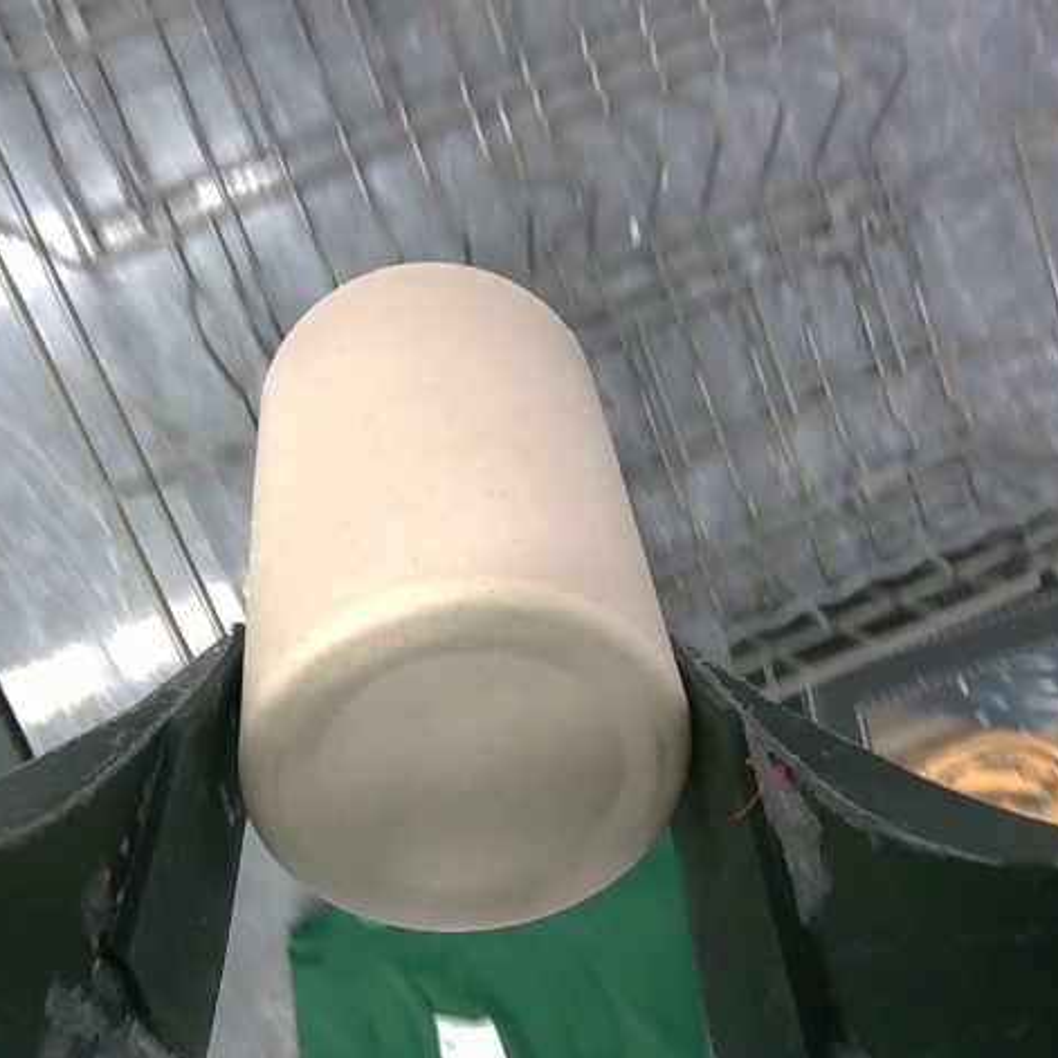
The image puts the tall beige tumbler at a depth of 119 millimetres.
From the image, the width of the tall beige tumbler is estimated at 60 millimetres.
